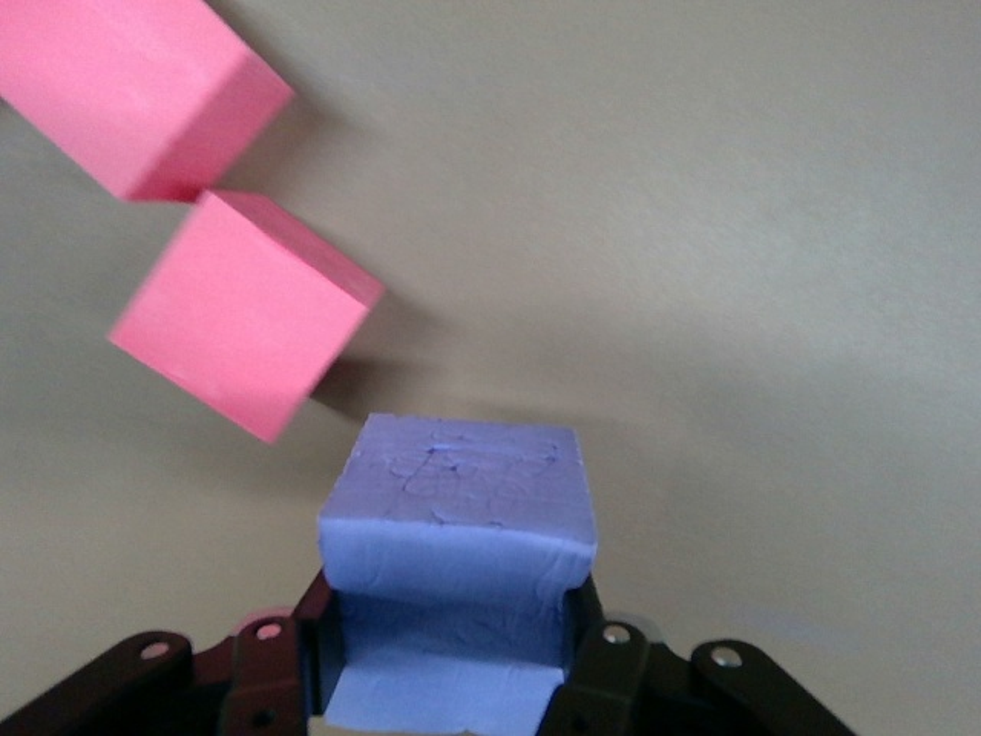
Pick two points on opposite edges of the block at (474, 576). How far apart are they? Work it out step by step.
True span ≈ 5.7 cm
Endpoints: (326, 569), (581, 582)
Span in pixels = √((581 − 326)² + (582 − 569)²) = 255 px
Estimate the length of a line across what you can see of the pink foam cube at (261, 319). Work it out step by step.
True span ≈ 6.1 cm
Endpoints: (164, 253), (327, 365)
Span in pixels = √((327 − 164)² + (365 − 253)²) = 198 px
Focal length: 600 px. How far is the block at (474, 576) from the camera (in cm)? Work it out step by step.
Distance = focal length × true span ÷ span in pixels = 600 × 5.7 ÷ 255 = 13.4 cm
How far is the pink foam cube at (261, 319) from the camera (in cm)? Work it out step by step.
Distance = focal length × true span ÷ span in pixels = 600 × 6.1 ÷ 198 = 18.5 cm
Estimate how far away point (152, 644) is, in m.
0.10
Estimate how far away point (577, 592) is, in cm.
13.4
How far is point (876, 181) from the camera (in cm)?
25.9
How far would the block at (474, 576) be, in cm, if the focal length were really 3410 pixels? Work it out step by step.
Distance = focal length × true span ÷ span in pixels = 3410 × 5.7 ÷ 255 = 76.2 cm
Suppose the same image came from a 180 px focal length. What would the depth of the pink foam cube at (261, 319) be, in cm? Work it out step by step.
Distance = focal length × true span ÷ span in pixels = 180 × 6.1 ÷ 198 = 5.5 cm
